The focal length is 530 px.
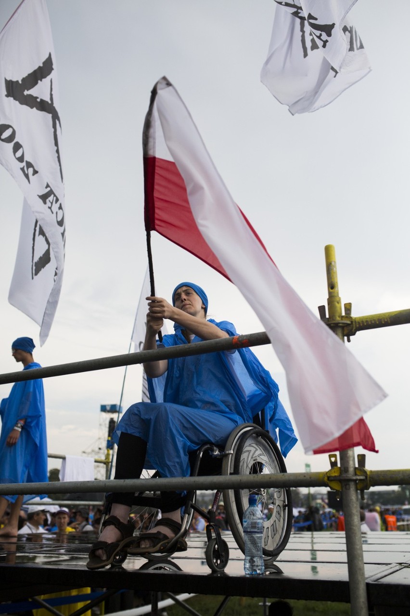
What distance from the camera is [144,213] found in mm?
2303

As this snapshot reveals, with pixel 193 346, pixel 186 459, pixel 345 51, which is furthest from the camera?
pixel 345 51

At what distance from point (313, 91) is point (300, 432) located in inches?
145

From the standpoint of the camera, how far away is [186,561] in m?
2.59

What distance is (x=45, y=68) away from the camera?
144 inches

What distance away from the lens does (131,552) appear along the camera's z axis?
7.04 feet

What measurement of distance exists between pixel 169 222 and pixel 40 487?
1.19 meters

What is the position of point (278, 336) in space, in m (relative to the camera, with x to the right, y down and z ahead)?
(0.22, 0.09, 1.62)

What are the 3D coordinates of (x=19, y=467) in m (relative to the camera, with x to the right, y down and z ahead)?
(-1.58, 1.36, 4.53)

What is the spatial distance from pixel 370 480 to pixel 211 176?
117 centimetres

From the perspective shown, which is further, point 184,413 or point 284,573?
point 184,413

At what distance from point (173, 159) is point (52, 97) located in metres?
1.94

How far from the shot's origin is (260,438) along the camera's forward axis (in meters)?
2.65

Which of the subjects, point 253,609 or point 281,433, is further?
point 253,609

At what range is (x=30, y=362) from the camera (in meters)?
4.80

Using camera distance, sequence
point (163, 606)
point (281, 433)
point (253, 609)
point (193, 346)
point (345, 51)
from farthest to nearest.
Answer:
point (253, 609), point (163, 606), point (345, 51), point (281, 433), point (193, 346)

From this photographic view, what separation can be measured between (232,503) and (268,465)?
0.50 meters

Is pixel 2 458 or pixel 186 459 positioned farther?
pixel 2 458

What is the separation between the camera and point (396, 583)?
160cm

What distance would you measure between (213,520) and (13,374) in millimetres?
1077

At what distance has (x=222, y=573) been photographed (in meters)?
1.96

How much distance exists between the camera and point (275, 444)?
2.71 meters

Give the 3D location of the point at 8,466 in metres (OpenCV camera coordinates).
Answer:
(-1.67, 1.35, 4.52)
